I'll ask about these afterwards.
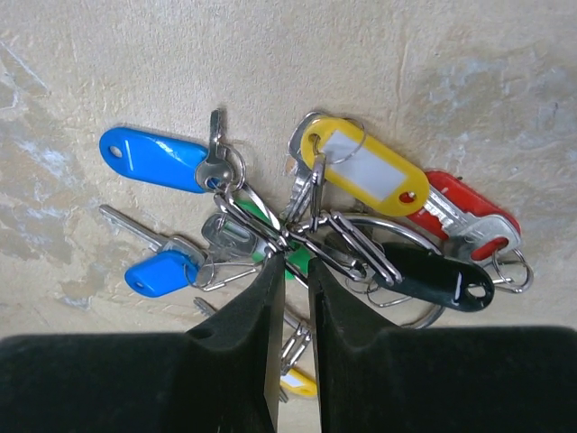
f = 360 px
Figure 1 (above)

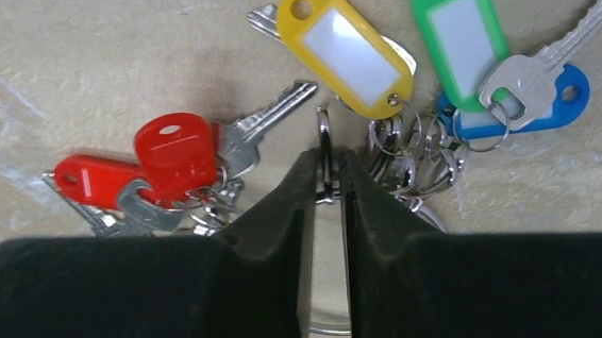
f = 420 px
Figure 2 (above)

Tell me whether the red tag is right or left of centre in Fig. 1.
right
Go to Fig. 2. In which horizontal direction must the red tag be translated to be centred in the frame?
right
